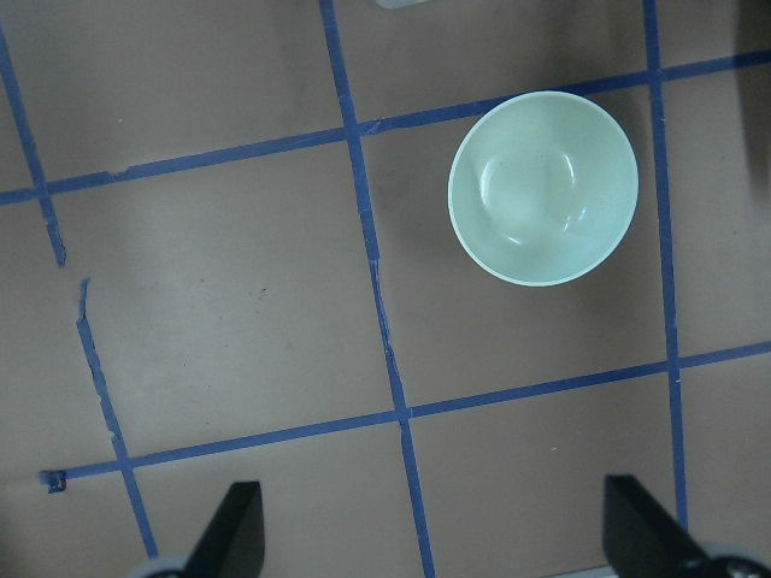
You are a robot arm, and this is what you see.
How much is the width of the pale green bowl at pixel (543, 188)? It's about 134 millimeters across.
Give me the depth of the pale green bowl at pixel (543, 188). It's roughly 446 millimeters from the lens.
